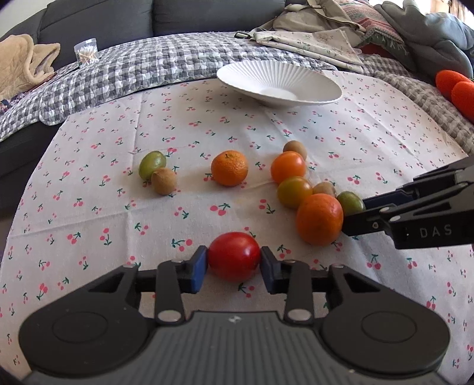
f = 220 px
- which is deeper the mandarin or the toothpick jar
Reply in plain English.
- Seen from the camera, of the mandarin and the toothpick jar the further one is the toothpick jar.
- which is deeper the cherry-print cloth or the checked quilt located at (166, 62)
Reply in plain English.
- Seen from the camera, of the cherry-print cloth and the checked quilt the further one is the checked quilt.
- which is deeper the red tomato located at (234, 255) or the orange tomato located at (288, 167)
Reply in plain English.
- Seen from the camera, of the red tomato located at (234, 255) and the orange tomato located at (288, 167) the further one is the orange tomato.
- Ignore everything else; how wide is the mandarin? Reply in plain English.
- From the image, the width of the mandarin is estimated at 36 mm.
